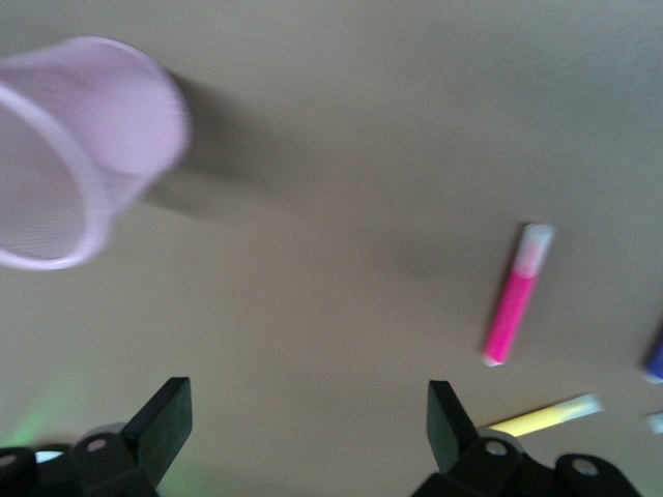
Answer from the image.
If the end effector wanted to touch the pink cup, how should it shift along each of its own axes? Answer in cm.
13.1 cm to the left, 13.0 cm up and 8.2 cm forward
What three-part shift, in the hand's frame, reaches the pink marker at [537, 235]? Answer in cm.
14.1 cm to the right, 6.5 cm up and 10.1 cm forward
